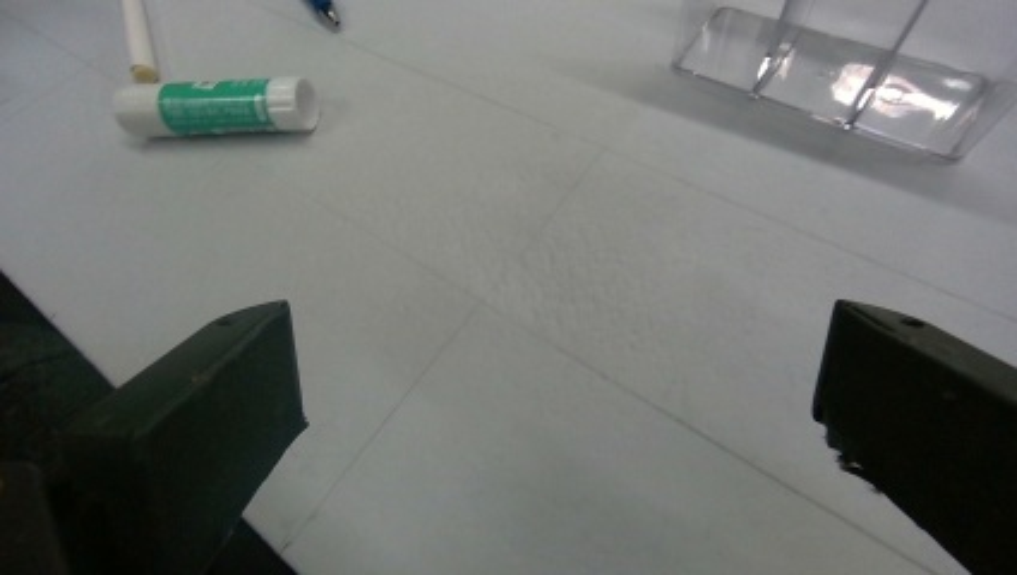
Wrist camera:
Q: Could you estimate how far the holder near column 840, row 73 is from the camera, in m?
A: 0.241
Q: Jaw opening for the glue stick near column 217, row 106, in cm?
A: 2.5
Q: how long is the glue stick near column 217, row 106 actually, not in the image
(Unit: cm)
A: 9.8
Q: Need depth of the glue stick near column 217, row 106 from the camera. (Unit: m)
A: 0.247
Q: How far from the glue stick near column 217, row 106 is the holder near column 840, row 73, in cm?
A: 29.4
